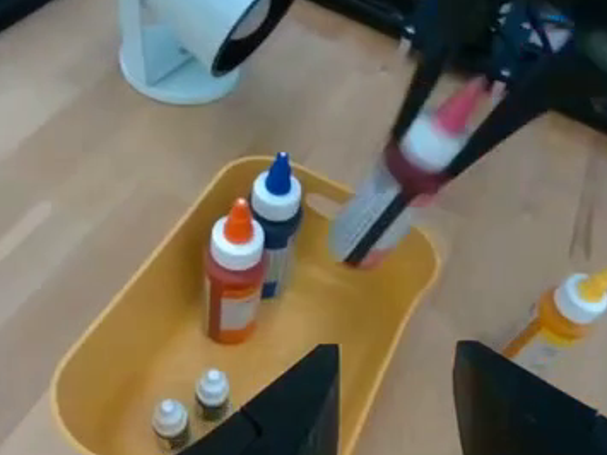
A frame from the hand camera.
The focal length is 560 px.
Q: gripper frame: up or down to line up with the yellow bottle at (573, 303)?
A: It's down.
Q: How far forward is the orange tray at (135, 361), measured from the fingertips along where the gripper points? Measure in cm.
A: The orange tray at (135, 361) is 18.3 cm ahead.
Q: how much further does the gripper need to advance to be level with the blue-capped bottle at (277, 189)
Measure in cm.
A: Approximately 20.8 cm.
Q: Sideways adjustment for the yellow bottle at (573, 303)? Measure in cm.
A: About 12.9 cm right, I think.
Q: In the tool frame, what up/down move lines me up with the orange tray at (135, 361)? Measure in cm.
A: It's 10.0 cm down.
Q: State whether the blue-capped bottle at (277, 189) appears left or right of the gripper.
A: For the blue-capped bottle at (277, 189), it's left.
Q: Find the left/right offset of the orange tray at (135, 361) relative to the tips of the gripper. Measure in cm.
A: Approximately 12.3 cm left.
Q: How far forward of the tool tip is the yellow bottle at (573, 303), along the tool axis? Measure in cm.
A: About 19.9 cm.
